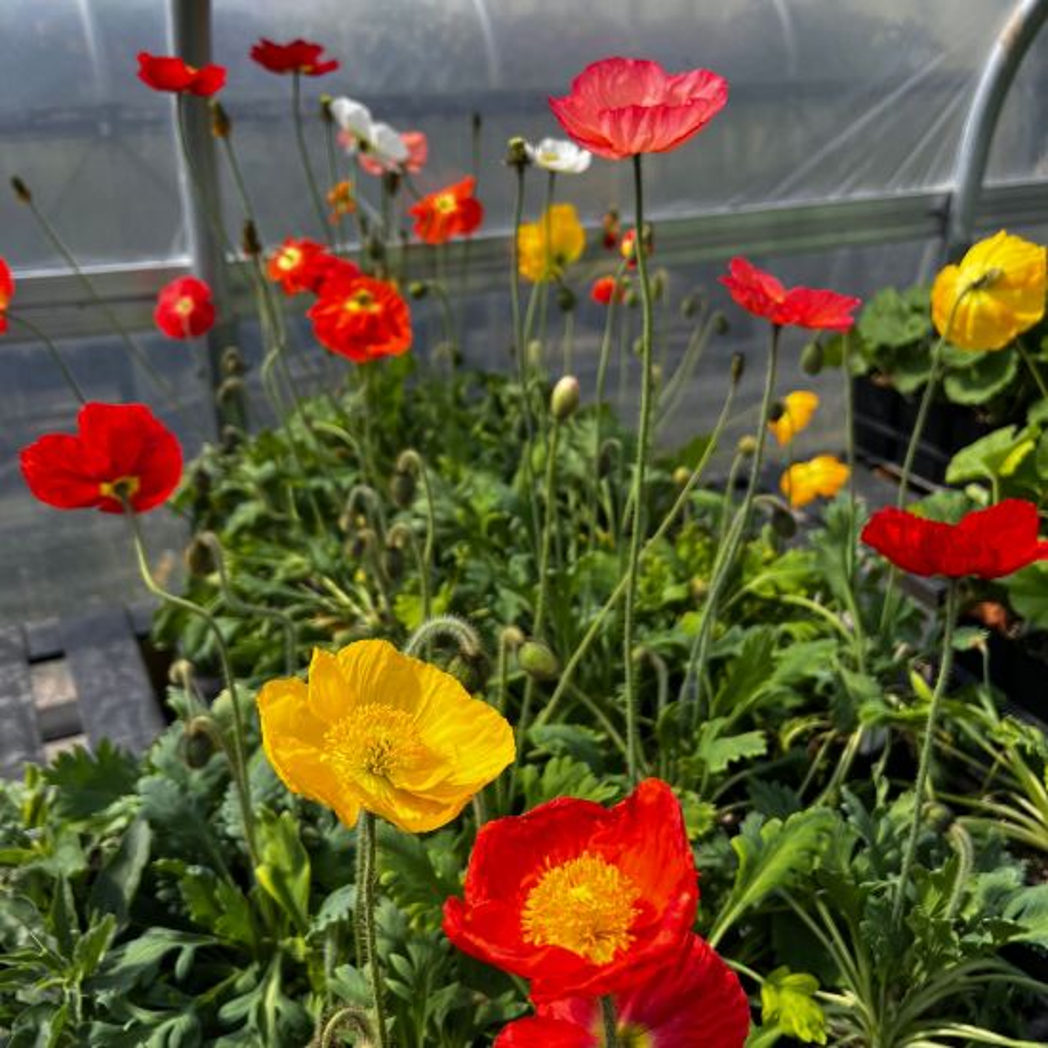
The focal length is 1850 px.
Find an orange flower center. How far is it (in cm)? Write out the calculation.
Position in the image: (582, 909)
Edge pixels: (521, 915), (637, 907)
Size in pixels = sqrt((637 - 521)**2 + (915 - 907)**2) = 116 px
Physical size ~ 3.7 cm
Depth = focal length * physical size / size in pixels = 1850 * 3.7 / 116 = 59.0 cm
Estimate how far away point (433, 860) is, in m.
0.845
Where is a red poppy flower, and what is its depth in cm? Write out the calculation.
Position in the image: (580, 892)
Edge pixels: (448, 936), (690, 856)
Size in pixels = sqrt((690 - 448)**2 + (936 - 856)**2) = 255 px
Physical size ~ 8.2 cm
Depth = focal length * physical size / size in pixels = 1850 * 8.2 / 255 = 59.5 cm
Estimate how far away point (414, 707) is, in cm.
64.4
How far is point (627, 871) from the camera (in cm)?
61.1
